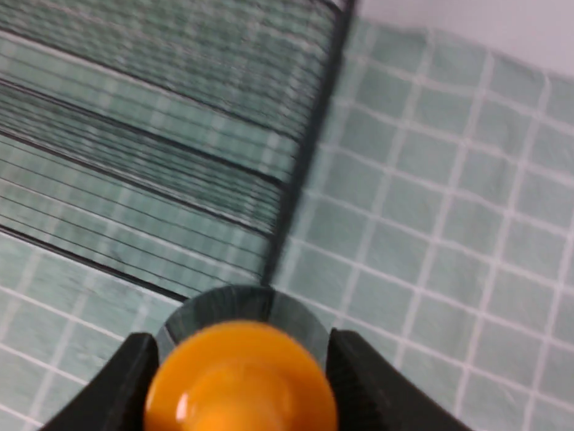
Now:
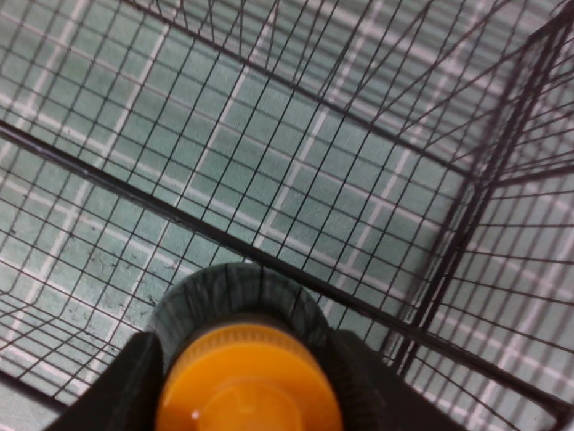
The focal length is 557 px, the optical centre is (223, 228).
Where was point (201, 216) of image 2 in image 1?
[144, 191]
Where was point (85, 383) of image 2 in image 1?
[73, 313]
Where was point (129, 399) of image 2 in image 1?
on the gripper
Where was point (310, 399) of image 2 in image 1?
on the gripper
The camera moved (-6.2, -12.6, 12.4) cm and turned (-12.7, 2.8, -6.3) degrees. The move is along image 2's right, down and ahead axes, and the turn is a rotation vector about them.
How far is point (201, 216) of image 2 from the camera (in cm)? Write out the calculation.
Same point in image 1: (144, 191)
Lens distortion: small
Without the rotation = (144, 191) rotated by (12.7, -2.8, 6.3) degrees = (124, 52)
Shift in y = 52 − 216 = -164 px
Pixels from centre = 52 − 228 = -176 px
Depth = (focal length × move down − pixels from centre × move ahead) ÷ shift = (557 × (-12.6) − (-176) × 12.4) ÷ (-164) = (-7018.2 − (-2182.4)) ÷ (-164) = -4835.8 ÷ (-164) = 29.5 cm
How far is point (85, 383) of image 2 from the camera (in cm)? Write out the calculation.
Same point in image 1: (73, 313)
Lens distortion: small
Without the rotation = (73, 313) rotated by (12.7, -2.8, 6.3) degrees = (43, 171)
Shift in y = 171 − 383 = -212 px
Pixels from centre = 171 − 228 = -57 px
Depth = (focal length × move down − pixels from centre × move ahead) ÷ shift = (557 × (-12.6) − (-57) × 12.4) ÷ (-212) = (-7018.2 − (-706.8)) ÷ (-212) = -6311.4 ÷ (-212) = 29.8 cm
